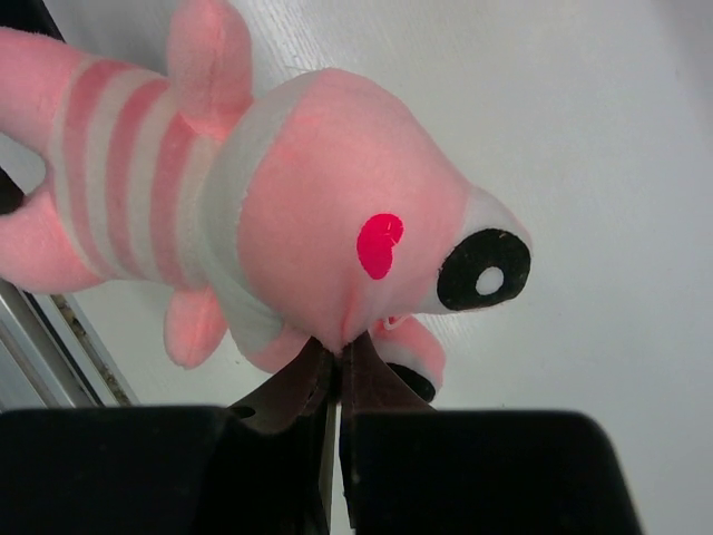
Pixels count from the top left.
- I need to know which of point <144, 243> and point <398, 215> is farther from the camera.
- Point <144, 243> is deeper.
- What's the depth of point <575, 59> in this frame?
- About 300 mm from the camera.
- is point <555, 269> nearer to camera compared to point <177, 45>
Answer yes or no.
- no
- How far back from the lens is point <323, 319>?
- That's 121 mm.
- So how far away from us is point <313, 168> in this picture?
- It's roughly 113 mm from the lens.
